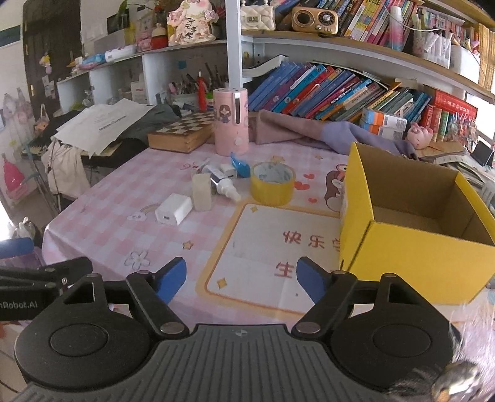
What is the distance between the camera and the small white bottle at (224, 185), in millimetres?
around 411 mm
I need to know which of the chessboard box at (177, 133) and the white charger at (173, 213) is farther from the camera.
the chessboard box
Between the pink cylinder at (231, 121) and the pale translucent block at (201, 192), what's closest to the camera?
the pale translucent block
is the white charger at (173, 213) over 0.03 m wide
yes
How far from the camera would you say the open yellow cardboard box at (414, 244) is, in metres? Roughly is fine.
around 0.18 m
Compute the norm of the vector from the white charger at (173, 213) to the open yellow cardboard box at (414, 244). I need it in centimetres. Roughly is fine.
around 33 cm
